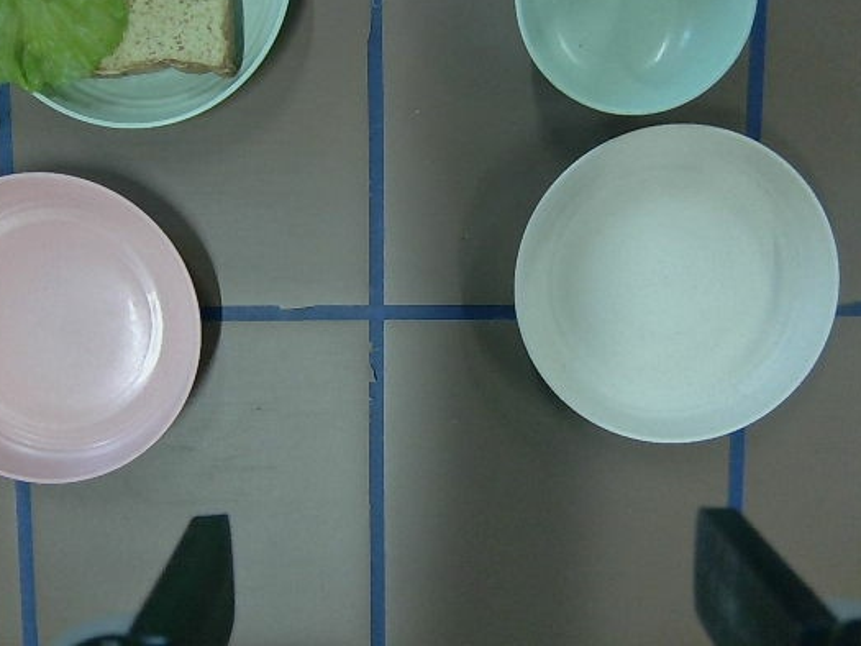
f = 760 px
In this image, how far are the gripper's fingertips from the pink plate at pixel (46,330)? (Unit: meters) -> 0.424 metres
